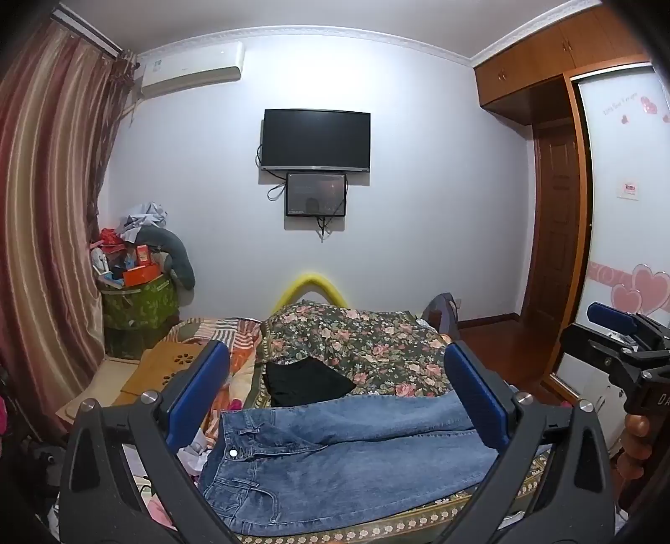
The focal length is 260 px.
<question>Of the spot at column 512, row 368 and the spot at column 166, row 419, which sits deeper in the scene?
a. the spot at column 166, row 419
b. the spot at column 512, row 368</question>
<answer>b. the spot at column 512, row 368</answer>
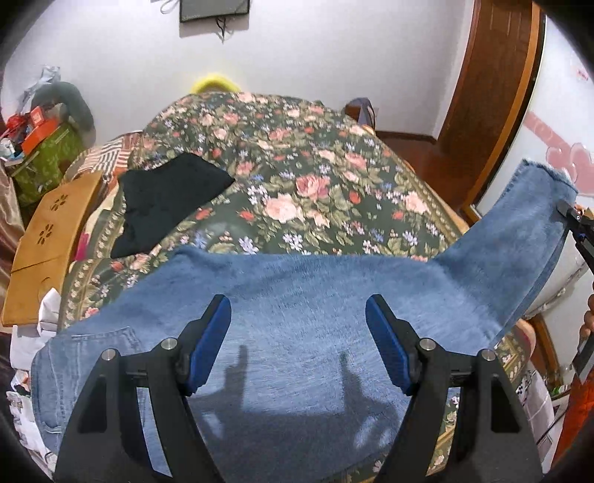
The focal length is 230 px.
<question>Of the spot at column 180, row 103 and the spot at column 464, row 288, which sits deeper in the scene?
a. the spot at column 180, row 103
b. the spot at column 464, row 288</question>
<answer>a. the spot at column 180, row 103</answer>
